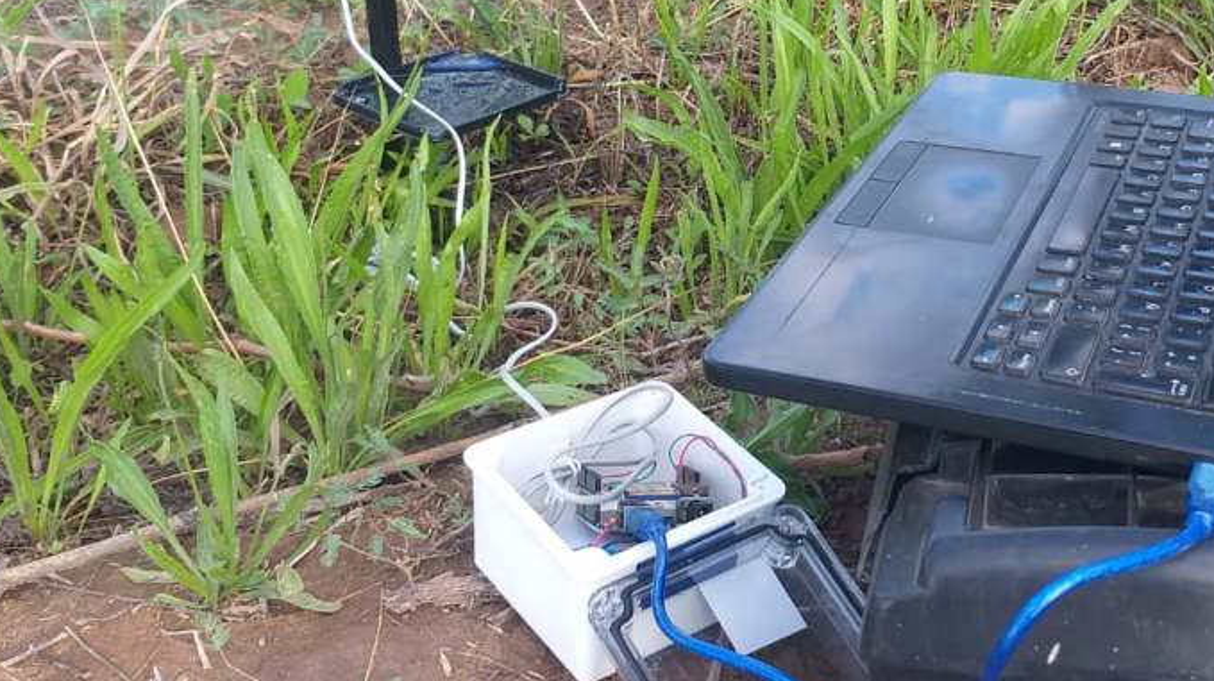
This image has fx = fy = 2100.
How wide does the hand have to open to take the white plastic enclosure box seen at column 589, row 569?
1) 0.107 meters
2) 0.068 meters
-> 1
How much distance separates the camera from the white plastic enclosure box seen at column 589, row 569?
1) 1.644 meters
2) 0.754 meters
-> 2
